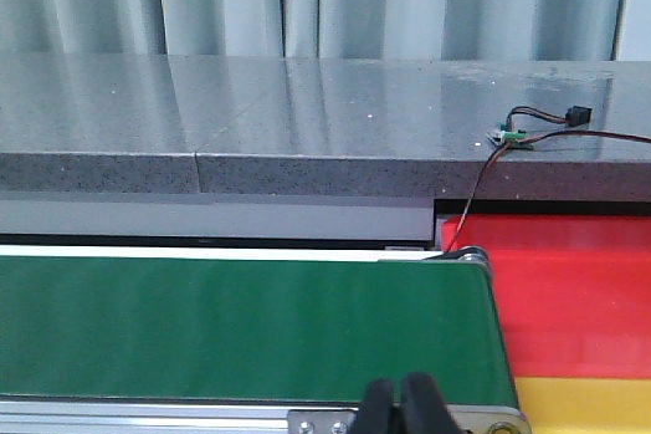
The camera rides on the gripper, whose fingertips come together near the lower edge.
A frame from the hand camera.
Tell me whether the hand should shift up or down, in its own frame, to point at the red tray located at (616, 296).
In the gripper's own frame, the vertical direction toward the red tray located at (616, 296) is down.
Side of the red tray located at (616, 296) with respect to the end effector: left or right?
To center on the red tray, the arm must translate right.
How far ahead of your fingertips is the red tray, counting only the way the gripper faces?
The forward offset of the red tray from the gripper's fingertips along the gripper's pointing direction is 37.5 cm.
